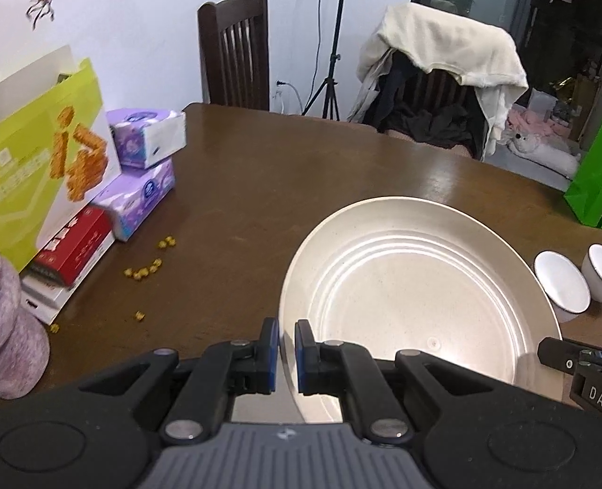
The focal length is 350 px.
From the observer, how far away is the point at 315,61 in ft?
5.408

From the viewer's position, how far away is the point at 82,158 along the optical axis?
367 mm

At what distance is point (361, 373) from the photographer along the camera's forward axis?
84 millimetres

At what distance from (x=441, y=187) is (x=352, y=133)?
229 millimetres

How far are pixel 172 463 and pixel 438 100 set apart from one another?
1.542 m

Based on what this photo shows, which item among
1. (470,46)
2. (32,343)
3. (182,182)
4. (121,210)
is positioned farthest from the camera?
(470,46)

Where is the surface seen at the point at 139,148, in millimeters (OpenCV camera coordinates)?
(-216, -128, 423)

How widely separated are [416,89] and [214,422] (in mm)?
1495

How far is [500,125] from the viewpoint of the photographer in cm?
129.4

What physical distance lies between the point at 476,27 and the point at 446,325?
139.1 centimetres

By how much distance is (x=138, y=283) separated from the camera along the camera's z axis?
409mm

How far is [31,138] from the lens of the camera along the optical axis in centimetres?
28.0

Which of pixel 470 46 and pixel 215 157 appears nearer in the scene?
pixel 215 157

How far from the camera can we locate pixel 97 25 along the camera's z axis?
388mm

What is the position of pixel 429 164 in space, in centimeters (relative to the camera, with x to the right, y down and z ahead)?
(26.7, -16.4, 68.1)

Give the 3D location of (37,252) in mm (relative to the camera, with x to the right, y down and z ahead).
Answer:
(-327, 11, 348)

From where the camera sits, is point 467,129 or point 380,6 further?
point 380,6

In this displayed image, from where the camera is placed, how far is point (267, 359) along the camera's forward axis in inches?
4.07

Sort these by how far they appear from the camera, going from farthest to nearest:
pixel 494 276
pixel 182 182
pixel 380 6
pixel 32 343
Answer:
pixel 380 6 → pixel 182 182 → pixel 32 343 → pixel 494 276

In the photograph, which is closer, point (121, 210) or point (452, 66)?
point (121, 210)

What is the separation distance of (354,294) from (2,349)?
13.02 inches

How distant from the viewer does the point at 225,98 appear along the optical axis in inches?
34.80

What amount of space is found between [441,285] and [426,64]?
1276 mm
